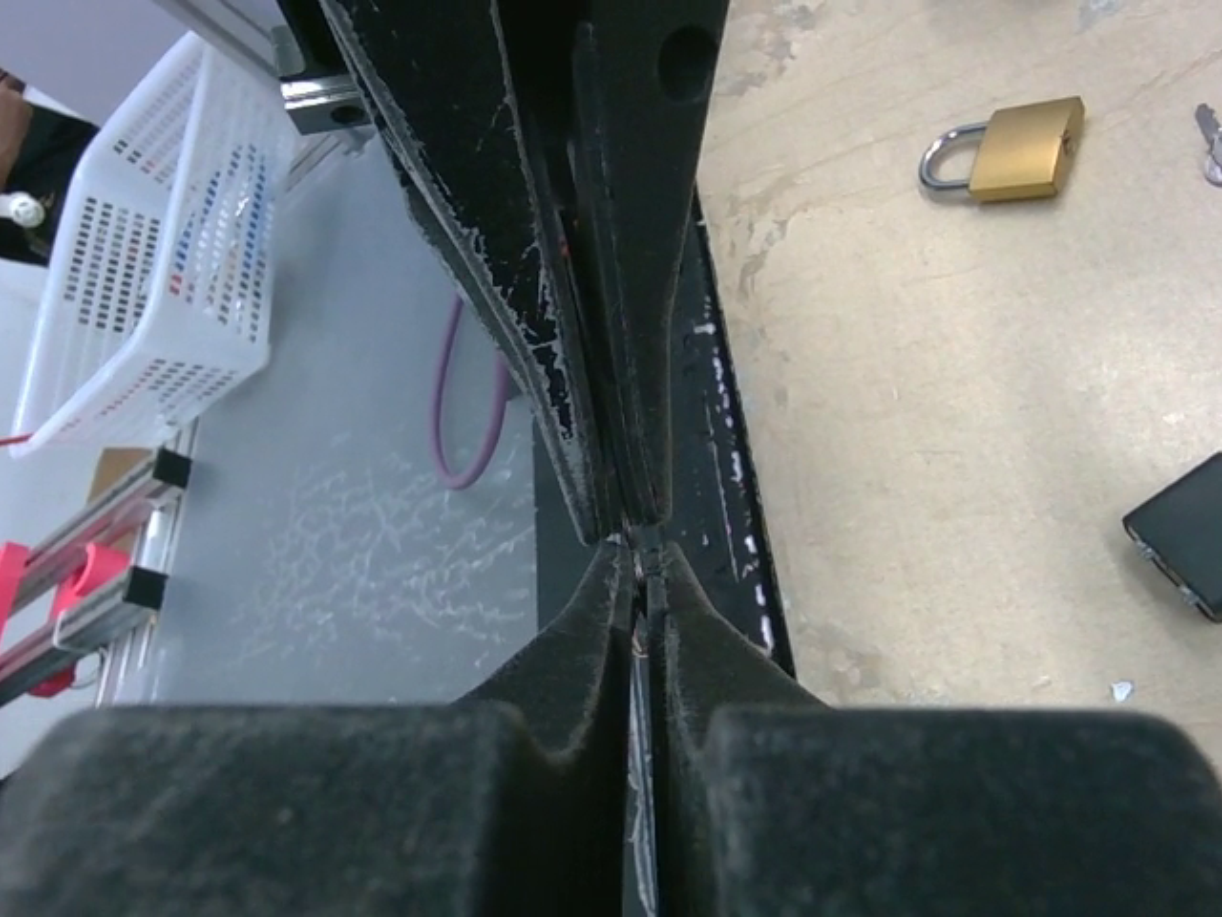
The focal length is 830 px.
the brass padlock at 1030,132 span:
58 mm
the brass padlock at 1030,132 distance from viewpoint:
296 mm
